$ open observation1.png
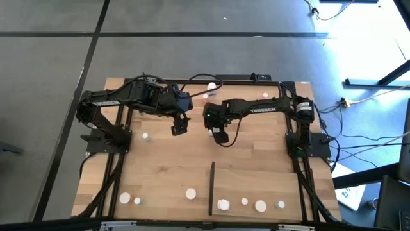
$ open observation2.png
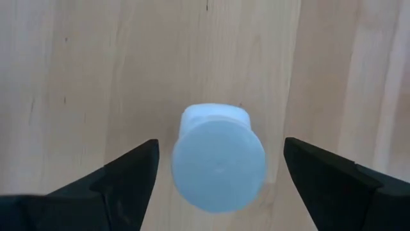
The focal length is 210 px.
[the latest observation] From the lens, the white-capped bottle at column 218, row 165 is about 8 cm away.
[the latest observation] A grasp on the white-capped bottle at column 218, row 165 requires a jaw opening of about 4 cm.
